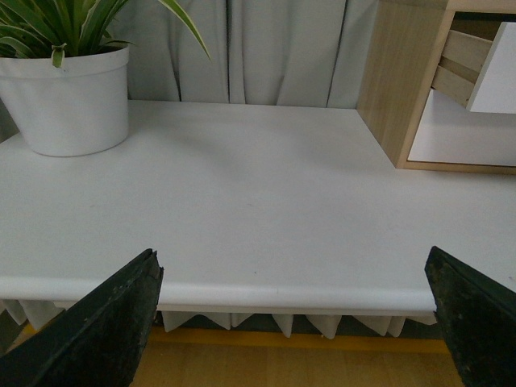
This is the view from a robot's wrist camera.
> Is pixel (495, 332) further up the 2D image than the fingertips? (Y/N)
N.
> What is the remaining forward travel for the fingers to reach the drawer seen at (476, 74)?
That'd be 25.5 cm.
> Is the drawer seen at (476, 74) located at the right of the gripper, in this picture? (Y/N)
Y
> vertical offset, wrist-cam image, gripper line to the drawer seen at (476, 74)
1.5 cm up relative to the gripper axis.
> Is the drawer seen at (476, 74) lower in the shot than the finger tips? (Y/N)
N.
